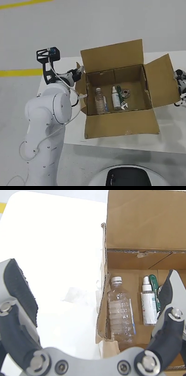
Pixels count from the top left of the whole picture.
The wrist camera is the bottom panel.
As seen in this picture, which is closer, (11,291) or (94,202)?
(11,291)

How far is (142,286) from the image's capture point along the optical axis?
1.448 feet

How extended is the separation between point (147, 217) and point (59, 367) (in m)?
0.28

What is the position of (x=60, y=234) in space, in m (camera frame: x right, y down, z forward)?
(-0.110, -0.164, 0.483)

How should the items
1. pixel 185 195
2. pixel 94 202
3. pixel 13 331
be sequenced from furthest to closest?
pixel 94 202 → pixel 185 195 → pixel 13 331

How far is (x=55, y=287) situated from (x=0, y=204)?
45.92 inches

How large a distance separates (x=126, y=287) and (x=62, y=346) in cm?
25.3

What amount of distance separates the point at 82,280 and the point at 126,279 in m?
0.14

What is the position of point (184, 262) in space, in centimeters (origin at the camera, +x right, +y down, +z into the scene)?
(24.1, -5.4, 37.6)

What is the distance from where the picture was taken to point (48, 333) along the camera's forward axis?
44.3 cm

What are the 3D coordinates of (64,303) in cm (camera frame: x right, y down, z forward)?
(-8.5, 6.2, 45.4)

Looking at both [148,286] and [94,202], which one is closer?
[148,286]

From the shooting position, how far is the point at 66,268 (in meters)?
0.47

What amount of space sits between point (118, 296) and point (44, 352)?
350mm

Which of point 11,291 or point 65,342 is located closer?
point 11,291

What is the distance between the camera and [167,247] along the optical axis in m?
0.31

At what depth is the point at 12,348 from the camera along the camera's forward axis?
7.2cm

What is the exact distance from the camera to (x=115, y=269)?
46.0cm

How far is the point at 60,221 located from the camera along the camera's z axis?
48.9 centimetres

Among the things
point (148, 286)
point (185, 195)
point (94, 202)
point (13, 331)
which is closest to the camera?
point (13, 331)

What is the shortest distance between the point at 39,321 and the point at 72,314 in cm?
10.0

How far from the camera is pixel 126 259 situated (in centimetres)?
36.9

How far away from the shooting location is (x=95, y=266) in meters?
0.47
